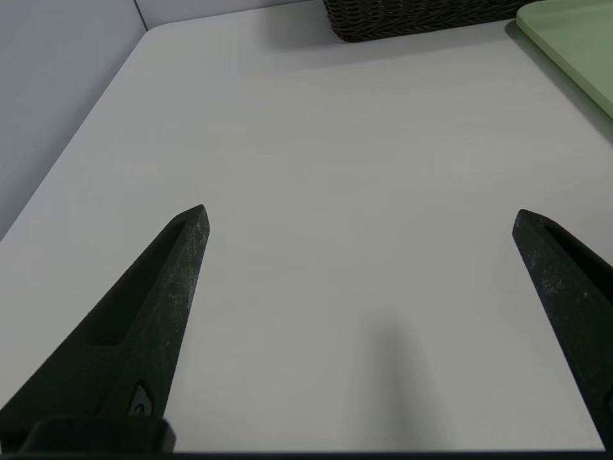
(1) farther from camera: the spot at pixel (239, 43) or the spot at pixel (226, 220)? Answer in a sentence.
Solution: I'd go with the spot at pixel (239, 43).
(2) which is nearer, the spot at pixel (285, 361) or the spot at pixel (261, 115)
Answer in a sentence.
Solution: I'd say the spot at pixel (285, 361).
(3) Which is closer: the spot at pixel (428, 266), the spot at pixel (401, 407)? Answer in a sentence.
Solution: It looks like the spot at pixel (401, 407) is nearer.
